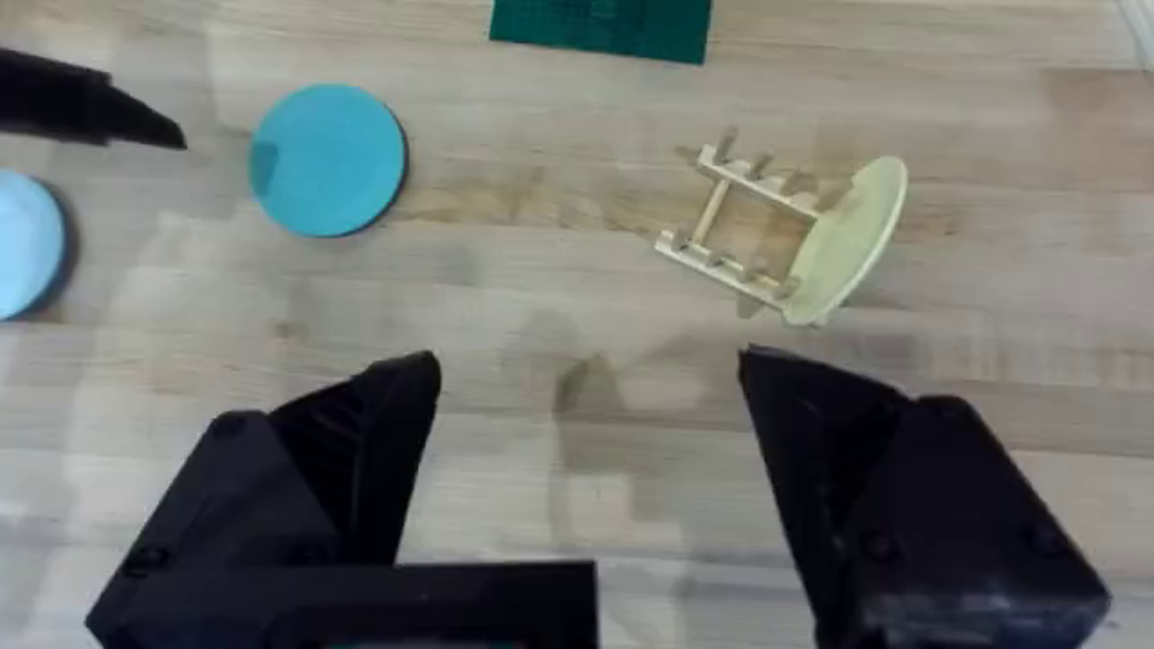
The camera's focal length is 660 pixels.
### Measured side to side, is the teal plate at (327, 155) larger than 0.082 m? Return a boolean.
true

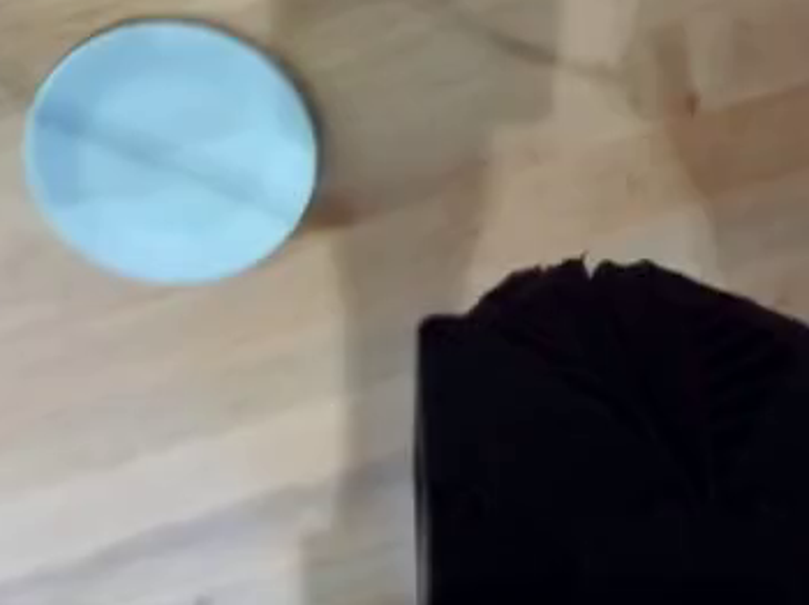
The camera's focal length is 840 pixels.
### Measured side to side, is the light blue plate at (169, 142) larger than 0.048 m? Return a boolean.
true

